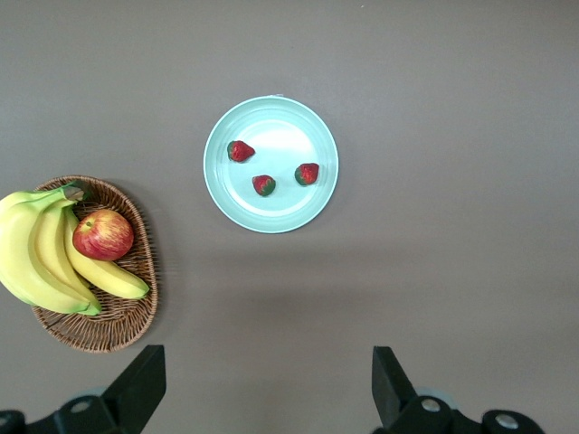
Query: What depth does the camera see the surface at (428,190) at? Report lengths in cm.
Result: 53.0 centimetres
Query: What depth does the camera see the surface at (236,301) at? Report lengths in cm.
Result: 56.4 centimetres
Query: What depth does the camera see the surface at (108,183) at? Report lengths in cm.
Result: 51.4 centimetres
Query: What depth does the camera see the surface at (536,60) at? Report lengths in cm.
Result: 50.1 centimetres
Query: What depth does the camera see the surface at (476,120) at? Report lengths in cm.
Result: 51.5 centimetres
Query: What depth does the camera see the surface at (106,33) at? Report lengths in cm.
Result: 51.8 centimetres
